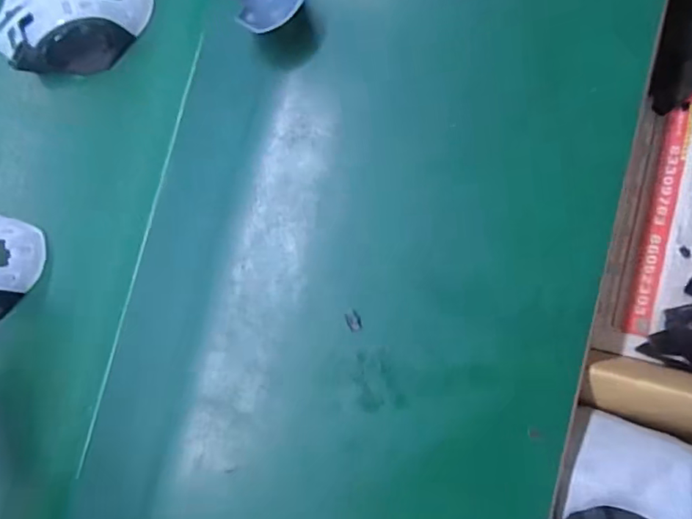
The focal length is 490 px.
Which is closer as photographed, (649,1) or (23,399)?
(649,1)

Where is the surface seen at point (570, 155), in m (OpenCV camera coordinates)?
(0.146, -0.067, 0.316)

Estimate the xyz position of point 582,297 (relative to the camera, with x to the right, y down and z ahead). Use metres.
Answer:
(0.149, 0.025, 0.303)

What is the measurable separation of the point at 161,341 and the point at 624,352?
17.50 inches

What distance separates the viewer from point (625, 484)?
32.5cm

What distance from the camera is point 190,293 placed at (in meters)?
0.403

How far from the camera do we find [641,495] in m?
0.320

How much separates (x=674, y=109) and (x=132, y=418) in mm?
594

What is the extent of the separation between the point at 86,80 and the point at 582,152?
1.205ft

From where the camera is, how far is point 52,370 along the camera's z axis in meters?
0.360

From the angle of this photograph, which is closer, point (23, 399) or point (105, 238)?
point (23, 399)

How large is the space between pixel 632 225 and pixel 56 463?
1.849ft

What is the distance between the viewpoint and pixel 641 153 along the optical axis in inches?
20.19

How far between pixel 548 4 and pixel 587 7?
1.00 inches

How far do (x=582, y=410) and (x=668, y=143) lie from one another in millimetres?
318

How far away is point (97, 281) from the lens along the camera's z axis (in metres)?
0.377

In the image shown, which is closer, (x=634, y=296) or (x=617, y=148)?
(x=617, y=148)

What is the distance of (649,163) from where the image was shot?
0.512 m

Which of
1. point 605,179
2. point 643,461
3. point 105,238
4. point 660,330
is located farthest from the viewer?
point 660,330

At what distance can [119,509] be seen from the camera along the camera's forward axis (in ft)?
1.181

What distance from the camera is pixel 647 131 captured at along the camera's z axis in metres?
0.513

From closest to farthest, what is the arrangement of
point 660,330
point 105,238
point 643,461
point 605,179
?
point 605,179 < point 643,461 < point 105,238 < point 660,330

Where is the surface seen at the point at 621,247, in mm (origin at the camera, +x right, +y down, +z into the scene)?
(292, -12, 509)
